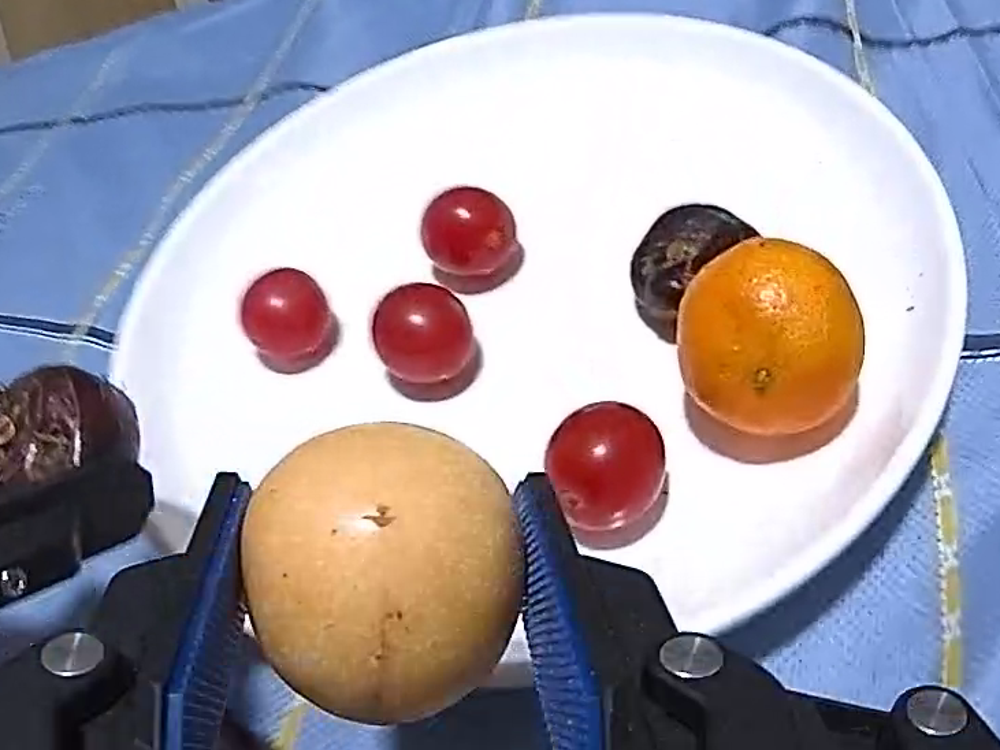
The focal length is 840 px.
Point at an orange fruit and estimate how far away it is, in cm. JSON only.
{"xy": [772, 335], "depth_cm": 17.3}
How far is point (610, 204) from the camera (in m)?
0.281
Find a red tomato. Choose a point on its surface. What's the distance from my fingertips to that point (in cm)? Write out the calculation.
Where the fingertips would meet: at (393, 515), depth ≈ 12.9 cm
Red tomato: at (603, 453), depth ≈ 18.4 cm
Forward = object depth - fingertip depth = 18.4 - 12.9 = 5.5 cm
Right of the fingertips ≈ 4.8 cm
Down from the fingertips ≈ 0.2 cm
Distance = sqrt(forward^2 + right^2 + down^2) = sqrt(5.5^2 + 4.8^2 + 0.2^2) = 7.3 cm
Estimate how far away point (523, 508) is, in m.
0.115
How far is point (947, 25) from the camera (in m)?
0.296
